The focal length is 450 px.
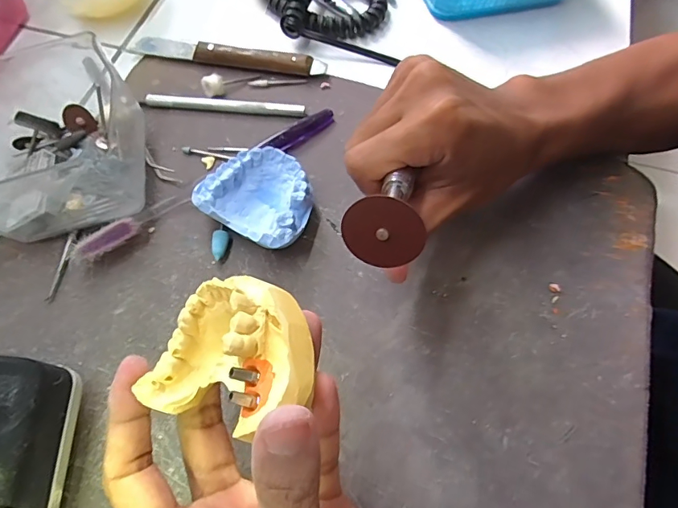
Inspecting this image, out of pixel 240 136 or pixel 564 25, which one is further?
pixel 564 25

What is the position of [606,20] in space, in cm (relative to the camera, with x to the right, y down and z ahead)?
(22.9, -19.9, 37.4)

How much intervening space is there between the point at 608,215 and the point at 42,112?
14.96 inches

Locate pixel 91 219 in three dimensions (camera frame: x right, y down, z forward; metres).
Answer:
(-0.150, -0.021, 0.276)

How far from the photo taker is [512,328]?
0.855ft

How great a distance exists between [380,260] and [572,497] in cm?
16.0

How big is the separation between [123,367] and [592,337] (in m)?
0.246

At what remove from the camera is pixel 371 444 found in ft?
0.764

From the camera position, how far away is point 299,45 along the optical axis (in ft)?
1.194

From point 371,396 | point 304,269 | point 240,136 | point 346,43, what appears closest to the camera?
point 371,396

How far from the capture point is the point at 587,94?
10.44 inches

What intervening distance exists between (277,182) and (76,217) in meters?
0.124

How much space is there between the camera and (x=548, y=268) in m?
0.276

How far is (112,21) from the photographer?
1.223ft

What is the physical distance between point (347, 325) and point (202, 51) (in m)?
0.241

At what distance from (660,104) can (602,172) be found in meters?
0.053

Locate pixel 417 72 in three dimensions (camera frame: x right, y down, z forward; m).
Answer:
(0.037, -0.086, 0.210)

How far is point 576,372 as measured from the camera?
249 millimetres

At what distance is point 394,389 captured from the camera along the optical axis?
9.68 inches

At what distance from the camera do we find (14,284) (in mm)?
276

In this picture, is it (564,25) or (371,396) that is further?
(564,25)

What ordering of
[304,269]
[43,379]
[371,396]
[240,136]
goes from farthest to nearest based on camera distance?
[240,136]
[304,269]
[371,396]
[43,379]

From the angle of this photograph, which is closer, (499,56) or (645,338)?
(645,338)
